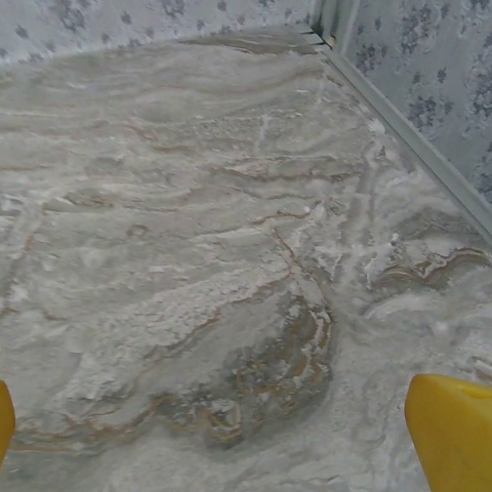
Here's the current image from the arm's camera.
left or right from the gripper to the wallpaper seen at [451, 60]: right
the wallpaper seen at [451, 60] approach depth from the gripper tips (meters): 0.339
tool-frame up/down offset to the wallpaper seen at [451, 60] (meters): up: 0.071
